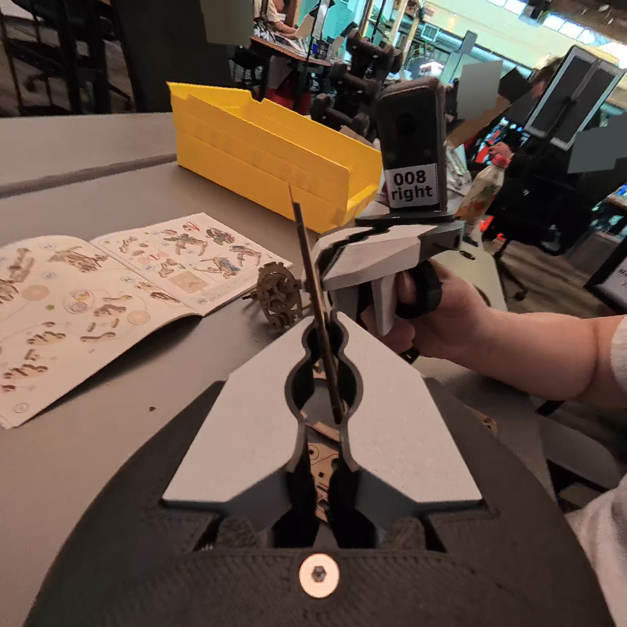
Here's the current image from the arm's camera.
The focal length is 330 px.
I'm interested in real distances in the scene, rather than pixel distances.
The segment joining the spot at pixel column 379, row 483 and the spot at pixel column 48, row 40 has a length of 4455 millimeters.
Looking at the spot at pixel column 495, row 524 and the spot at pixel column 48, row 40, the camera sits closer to the spot at pixel column 495, row 524.
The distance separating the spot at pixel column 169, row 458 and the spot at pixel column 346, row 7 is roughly 6982 millimeters.
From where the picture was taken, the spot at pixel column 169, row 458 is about 72 millimeters away.
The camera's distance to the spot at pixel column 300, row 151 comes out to 462 millimeters.
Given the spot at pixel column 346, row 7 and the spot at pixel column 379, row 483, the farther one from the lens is the spot at pixel column 346, row 7.
